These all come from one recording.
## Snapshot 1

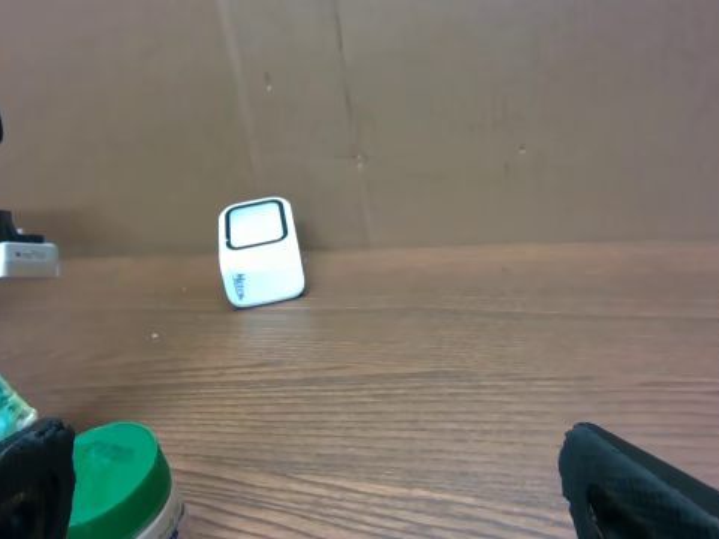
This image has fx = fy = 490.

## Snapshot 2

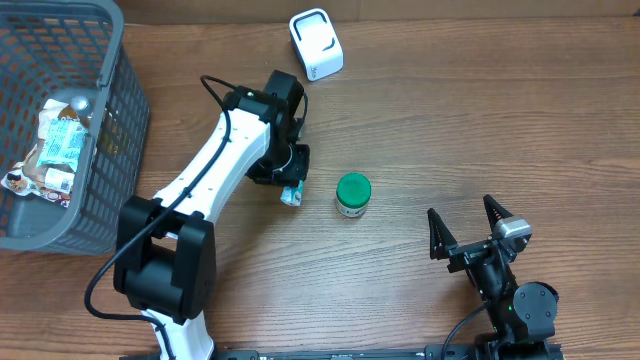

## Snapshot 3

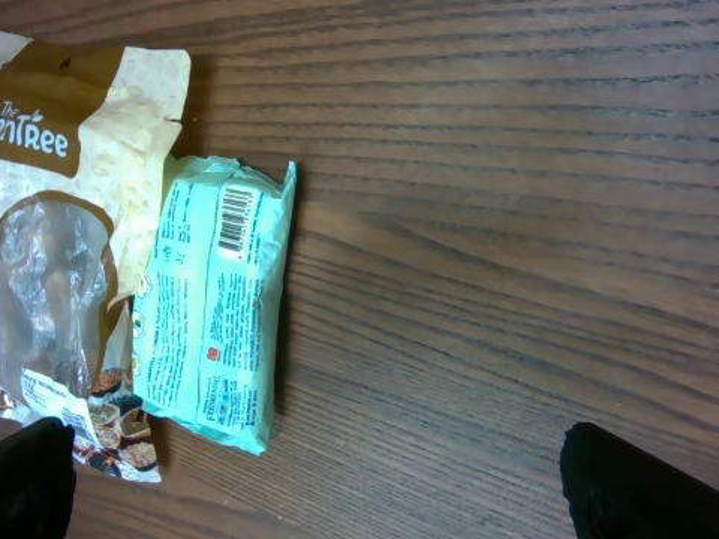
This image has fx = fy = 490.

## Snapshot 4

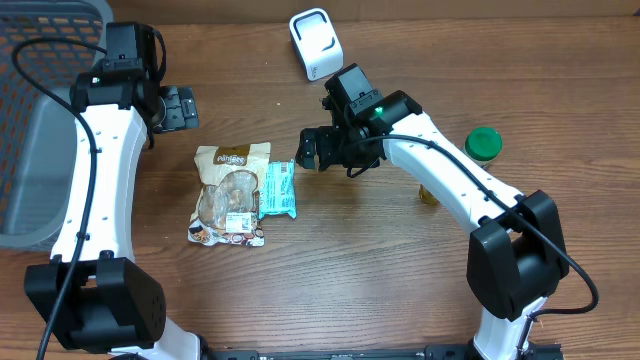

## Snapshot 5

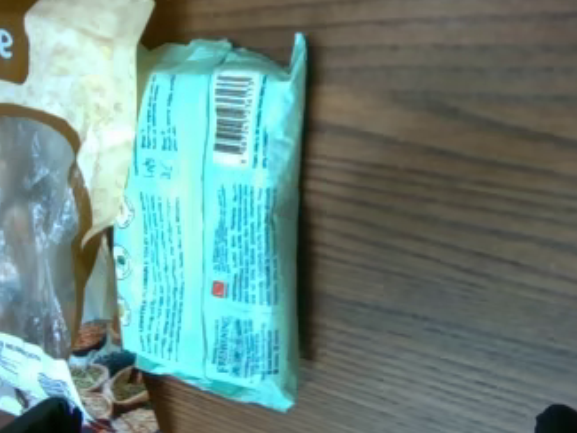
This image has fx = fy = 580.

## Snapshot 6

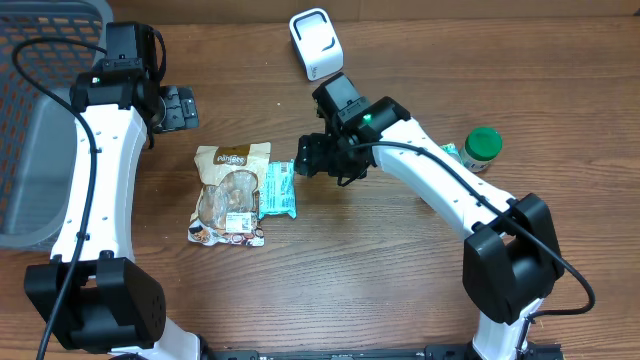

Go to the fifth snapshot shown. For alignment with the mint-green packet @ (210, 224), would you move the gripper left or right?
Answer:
left
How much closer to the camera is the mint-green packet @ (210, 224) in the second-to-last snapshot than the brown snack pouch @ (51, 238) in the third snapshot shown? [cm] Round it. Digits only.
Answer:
3
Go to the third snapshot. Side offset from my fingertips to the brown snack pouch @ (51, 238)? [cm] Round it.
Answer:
left: 13
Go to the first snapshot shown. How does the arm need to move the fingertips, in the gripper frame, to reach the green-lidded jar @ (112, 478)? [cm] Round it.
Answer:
left: 11, down: 12, forward: 10
